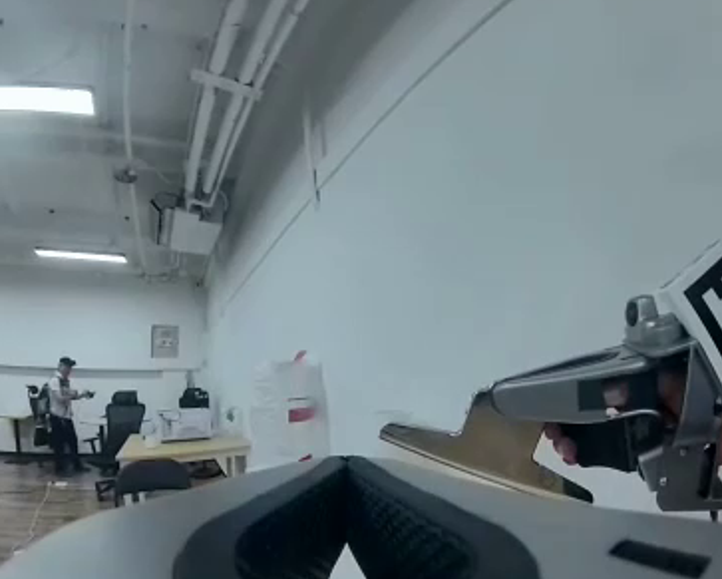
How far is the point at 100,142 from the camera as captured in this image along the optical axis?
2177mm

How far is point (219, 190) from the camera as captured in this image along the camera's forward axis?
2902 millimetres

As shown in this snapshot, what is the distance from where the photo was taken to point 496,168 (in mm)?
680

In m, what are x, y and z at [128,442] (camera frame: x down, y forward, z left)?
(1.264, 1.899, 1.943)

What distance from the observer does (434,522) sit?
63 millimetres

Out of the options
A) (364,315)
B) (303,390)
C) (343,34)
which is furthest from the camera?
(343,34)

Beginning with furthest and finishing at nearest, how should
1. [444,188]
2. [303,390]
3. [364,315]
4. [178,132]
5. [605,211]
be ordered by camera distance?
[178,132]
[303,390]
[364,315]
[444,188]
[605,211]

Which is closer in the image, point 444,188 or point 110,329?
point 444,188

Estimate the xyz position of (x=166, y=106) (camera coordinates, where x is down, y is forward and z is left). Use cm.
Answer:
(-169.3, 218.1, 171.5)

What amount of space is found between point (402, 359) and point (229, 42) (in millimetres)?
1633

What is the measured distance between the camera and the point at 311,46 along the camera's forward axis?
182.4cm

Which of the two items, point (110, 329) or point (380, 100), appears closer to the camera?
point (380, 100)

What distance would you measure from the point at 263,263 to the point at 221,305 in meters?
1.765

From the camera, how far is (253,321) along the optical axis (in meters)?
2.258

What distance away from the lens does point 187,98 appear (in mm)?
2187

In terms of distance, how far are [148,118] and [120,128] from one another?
0.321 m

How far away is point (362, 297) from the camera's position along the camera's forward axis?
3.558 feet

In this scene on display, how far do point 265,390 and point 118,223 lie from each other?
12.778ft

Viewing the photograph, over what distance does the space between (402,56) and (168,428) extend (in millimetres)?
2847

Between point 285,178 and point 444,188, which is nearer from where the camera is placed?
point 444,188

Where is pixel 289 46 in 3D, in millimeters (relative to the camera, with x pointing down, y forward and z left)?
(-1810, 1866, 496)

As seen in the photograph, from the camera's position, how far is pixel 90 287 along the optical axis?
12.708 ft

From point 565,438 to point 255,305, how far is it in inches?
89.49
